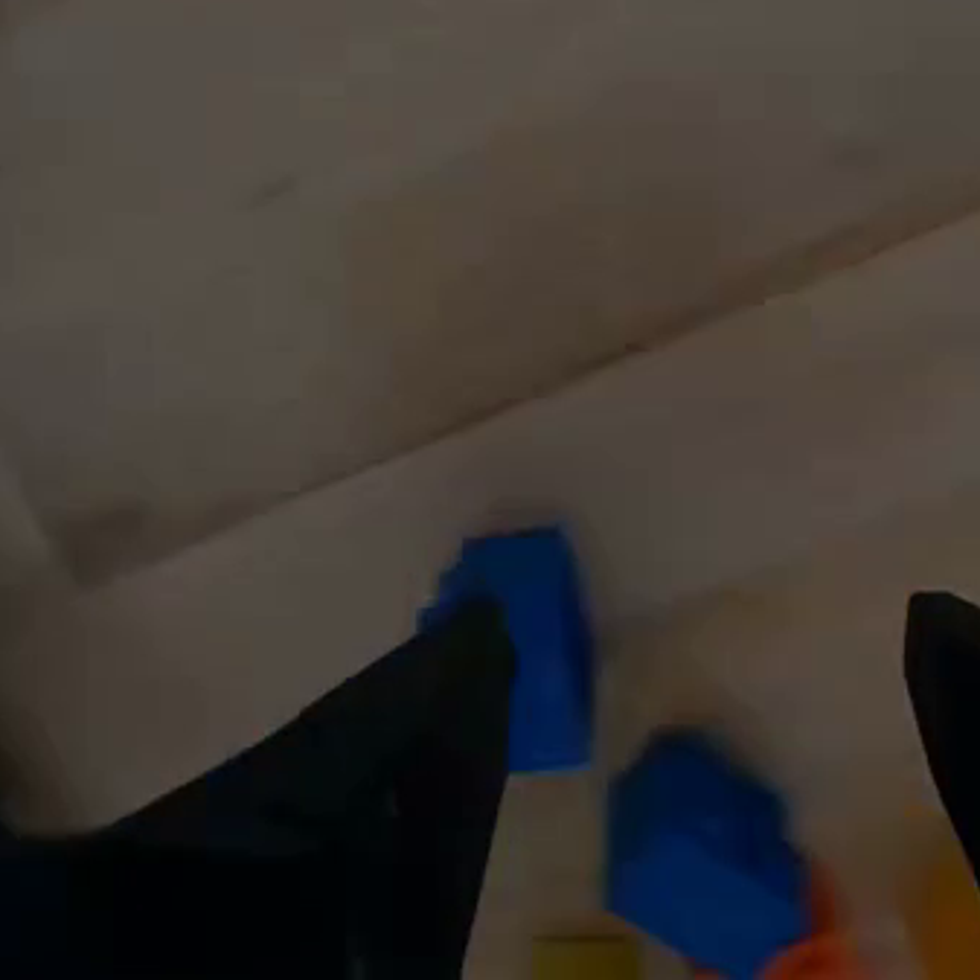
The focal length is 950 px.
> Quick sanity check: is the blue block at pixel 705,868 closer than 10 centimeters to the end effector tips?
Yep.
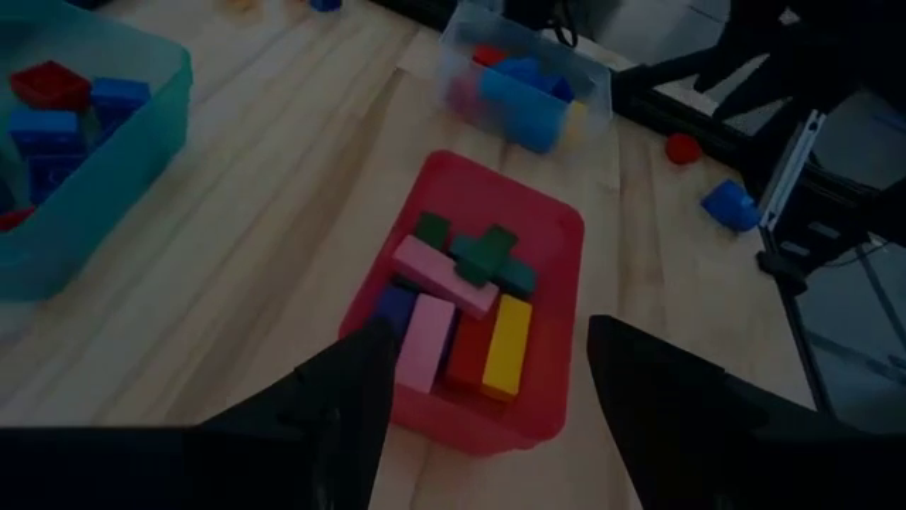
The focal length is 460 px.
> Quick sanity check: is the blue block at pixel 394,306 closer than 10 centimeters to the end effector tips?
Nope.
